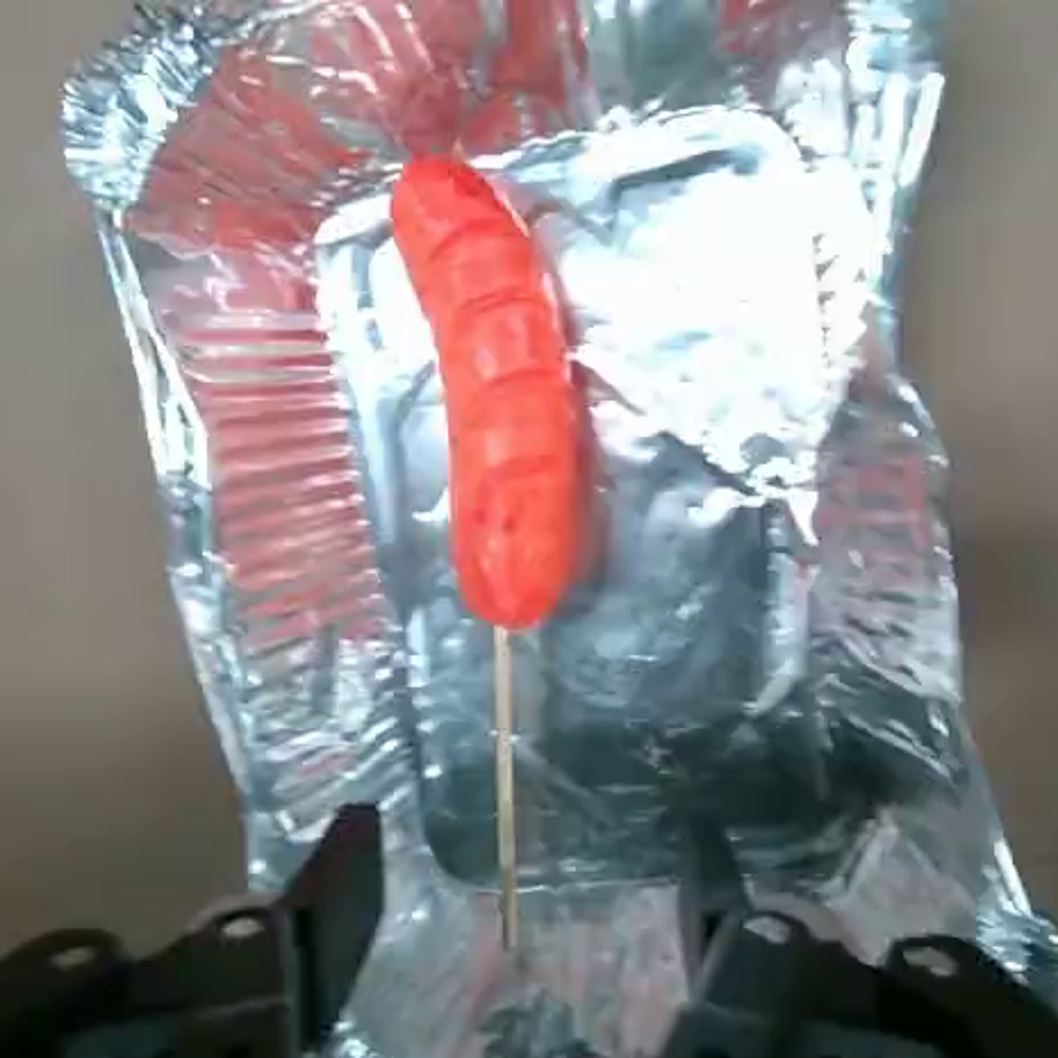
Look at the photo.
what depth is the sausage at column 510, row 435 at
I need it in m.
0.193 meters
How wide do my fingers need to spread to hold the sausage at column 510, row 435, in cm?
2.7 centimeters
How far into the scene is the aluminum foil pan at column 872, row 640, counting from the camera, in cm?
17.3 centimeters
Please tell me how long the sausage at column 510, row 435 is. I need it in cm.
9.9 centimeters
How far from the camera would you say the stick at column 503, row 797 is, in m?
0.220 meters
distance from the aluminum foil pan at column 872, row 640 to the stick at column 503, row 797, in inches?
3.9 inches
